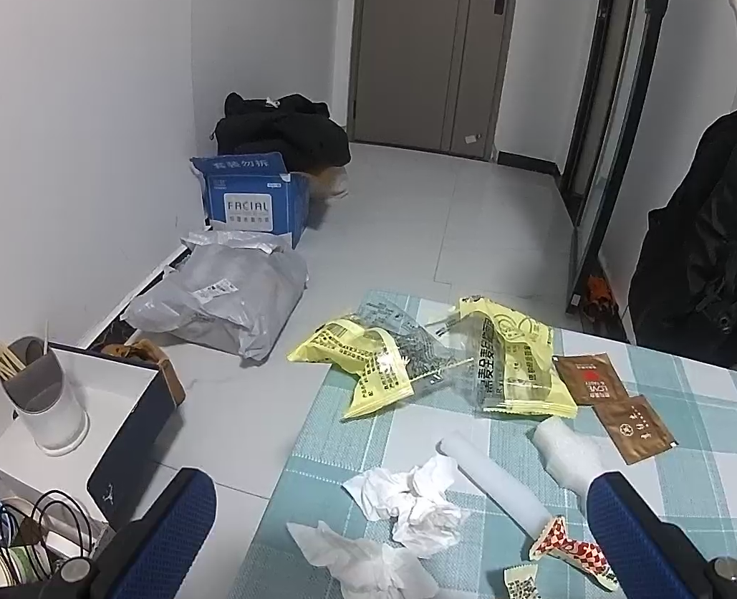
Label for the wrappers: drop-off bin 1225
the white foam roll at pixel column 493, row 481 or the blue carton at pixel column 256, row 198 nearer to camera the white foam roll
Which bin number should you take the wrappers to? Bin 1225.
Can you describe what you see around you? I see a table with a checked cloth, scattered with wrappers, crumpled tissues and white rolled pieces. Beyond it is a pale tiled floor with bags and a box along the left wall. There is a closed door at the far end.
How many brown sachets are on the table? Two sachets.
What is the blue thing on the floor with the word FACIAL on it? It is a blue cardboard box with its top open.
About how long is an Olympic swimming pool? 50 metres.
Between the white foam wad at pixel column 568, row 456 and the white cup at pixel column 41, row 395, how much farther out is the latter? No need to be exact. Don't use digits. ten inches
